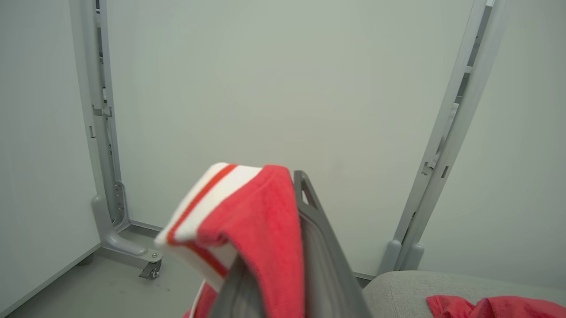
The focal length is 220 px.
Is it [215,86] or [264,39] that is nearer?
[264,39]

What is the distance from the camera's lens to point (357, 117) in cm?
58.5

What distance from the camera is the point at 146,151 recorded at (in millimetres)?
718

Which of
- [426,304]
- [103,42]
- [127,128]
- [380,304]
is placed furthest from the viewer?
[127,128]

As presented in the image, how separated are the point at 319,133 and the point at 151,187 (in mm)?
614

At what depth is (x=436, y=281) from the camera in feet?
1.280

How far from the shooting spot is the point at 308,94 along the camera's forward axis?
0.586 m

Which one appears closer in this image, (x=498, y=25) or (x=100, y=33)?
(x=498, y=25)

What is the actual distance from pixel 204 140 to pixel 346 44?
0.480 m

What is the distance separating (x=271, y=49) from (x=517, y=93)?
624 mm

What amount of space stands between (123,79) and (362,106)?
2.340 feet

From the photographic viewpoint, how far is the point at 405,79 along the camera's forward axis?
1.775ft

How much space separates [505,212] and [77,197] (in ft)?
3.984

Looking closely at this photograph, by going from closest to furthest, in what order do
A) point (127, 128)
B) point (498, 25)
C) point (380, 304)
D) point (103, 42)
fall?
point (380, 304), point (498, 25), point (103, 42), point (127, 128)

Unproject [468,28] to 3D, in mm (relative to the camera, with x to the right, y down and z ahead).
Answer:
(441, -310, 490)

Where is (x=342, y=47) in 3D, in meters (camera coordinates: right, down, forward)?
(0.151, -0.280, 0.540)

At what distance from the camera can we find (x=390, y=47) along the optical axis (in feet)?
1.722

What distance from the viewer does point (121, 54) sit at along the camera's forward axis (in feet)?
2.035

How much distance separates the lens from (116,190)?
77.5cm

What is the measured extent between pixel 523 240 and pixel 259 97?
0.879m

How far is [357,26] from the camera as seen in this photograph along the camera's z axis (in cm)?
52.1

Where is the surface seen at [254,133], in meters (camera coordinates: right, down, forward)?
(-0.082, -0.076, 0.642)
